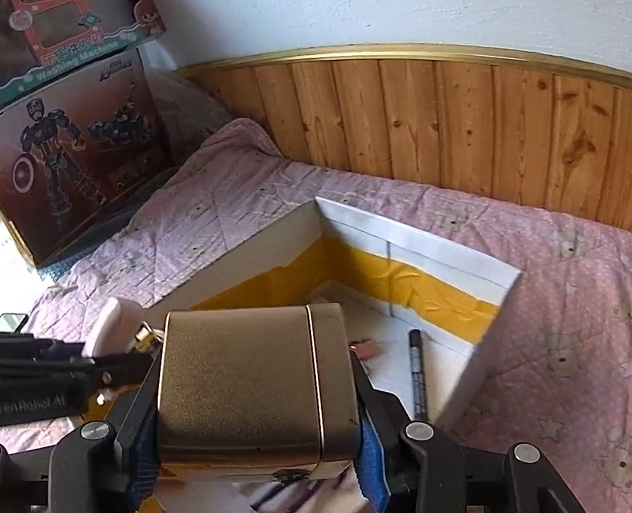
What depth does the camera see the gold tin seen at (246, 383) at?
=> about 0.093 m
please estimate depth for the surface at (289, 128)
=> about 0.727 m
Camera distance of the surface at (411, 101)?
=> about 0.551 m
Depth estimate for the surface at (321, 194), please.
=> about 0.645 m
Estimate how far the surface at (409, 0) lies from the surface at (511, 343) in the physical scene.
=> about 0.468 m
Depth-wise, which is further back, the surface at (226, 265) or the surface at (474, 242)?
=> the surface at (474, 242)
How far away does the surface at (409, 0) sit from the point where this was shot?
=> about 0.450 m
